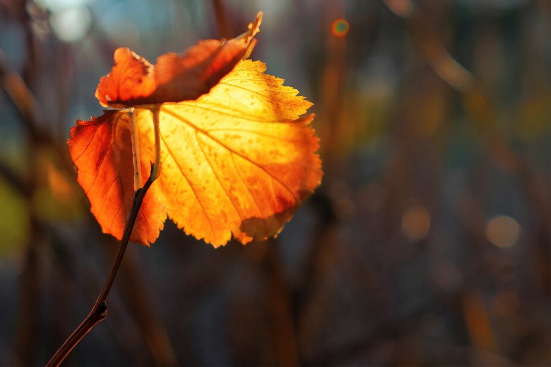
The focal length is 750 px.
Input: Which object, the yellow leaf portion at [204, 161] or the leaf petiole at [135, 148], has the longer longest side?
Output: The yellow leaf portion.
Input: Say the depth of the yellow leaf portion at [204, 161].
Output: 6 in.
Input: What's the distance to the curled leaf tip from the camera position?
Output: 5 in.
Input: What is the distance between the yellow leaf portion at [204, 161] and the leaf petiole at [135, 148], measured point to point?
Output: 1 in.
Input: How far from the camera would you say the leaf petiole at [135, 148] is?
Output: 6 in.
